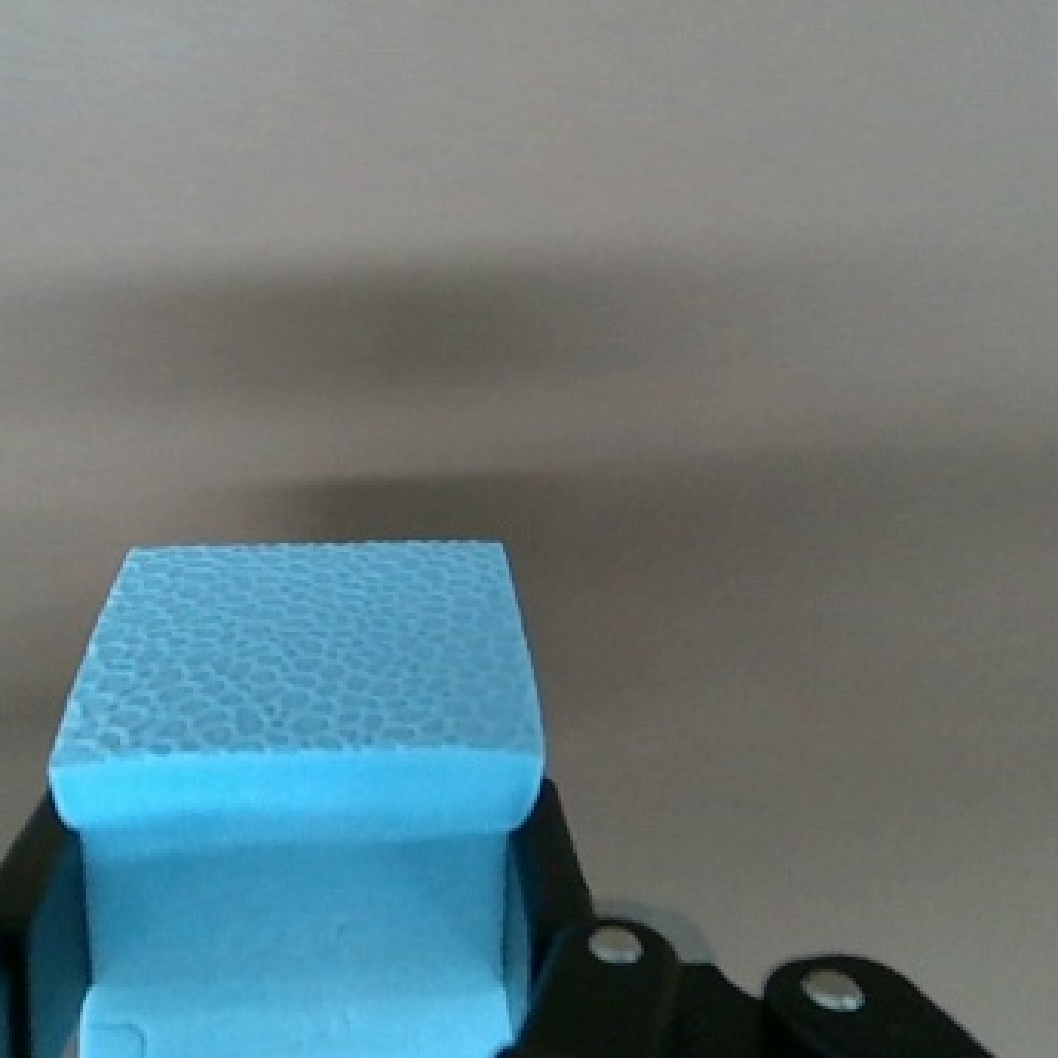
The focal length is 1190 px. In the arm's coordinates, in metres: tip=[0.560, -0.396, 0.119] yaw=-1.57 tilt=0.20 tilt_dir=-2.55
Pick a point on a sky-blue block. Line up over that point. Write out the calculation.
Sky-blue block: at (295, 771)
Going straight down, the gripper lands at: (303, 836)
Gap right in the image ≈ -0.001 m
Gap up in the image ≈ 0.025 m
Image right, in the arm's axes = (cos(yaw), sin(yaw)) = (cos(-1.57), sin(-1.57)) = (0.001, -1.000)
Image up, in the arm's axes = (-sin(yaw), cos(yaw)) = (1.000, 0.001)
Move = gap right · image right + gap up · image up = -0.001 · (0.001, -1.000) + 0.025 · (1.000, 0.001) = (0.025, 0.001) m
Goal = tip + move = (0.560, -0.396) + (0.025, 0.001) = (0.585, -0.395) m
Length of the move = √(0.025² + 0.001²) = 0.025 m
Lined up already (within 0.02 m)? 0.025 ≥ 0.02, so no
